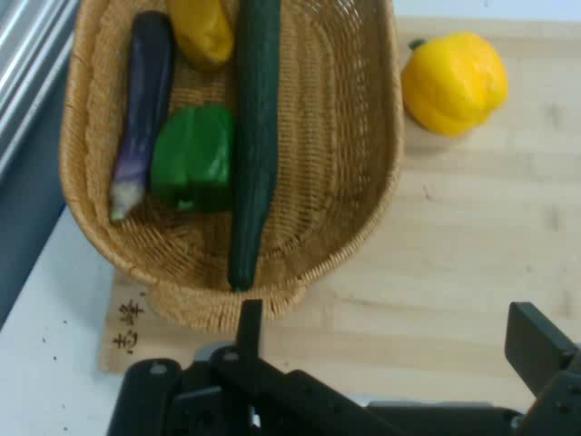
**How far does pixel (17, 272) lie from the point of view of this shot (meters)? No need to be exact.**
Roughly 0.55 meters

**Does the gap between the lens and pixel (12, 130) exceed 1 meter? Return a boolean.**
False

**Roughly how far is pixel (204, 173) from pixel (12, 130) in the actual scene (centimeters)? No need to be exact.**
Roughly 32 centimeters

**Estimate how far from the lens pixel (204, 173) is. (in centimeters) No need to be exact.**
Roughly 42 centimeters

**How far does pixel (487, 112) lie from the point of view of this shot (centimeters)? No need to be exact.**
Roughly 46 centimeters

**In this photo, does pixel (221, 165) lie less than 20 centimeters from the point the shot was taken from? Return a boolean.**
False

